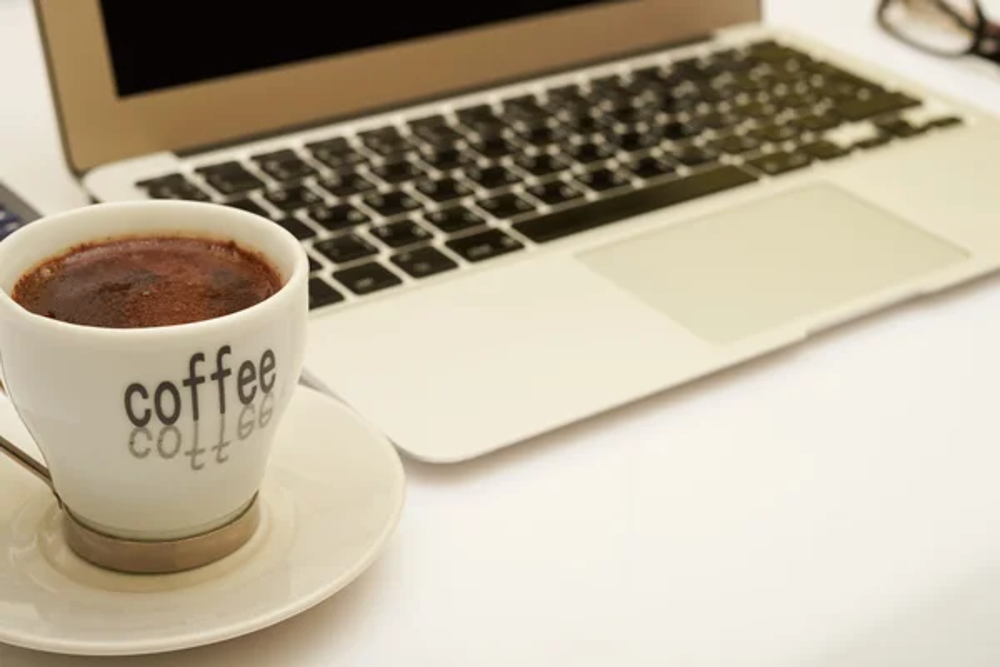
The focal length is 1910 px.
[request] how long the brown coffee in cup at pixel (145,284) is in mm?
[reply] 68
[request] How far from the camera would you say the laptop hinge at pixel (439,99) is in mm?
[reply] 727
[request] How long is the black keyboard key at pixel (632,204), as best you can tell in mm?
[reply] 80
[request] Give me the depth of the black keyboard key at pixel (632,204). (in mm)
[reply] 649
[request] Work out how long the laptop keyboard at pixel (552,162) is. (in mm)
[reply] 287
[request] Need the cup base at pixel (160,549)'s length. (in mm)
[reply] 45
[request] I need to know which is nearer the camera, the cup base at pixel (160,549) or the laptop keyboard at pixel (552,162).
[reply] cup base
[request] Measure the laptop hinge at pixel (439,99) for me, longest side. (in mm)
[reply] 212
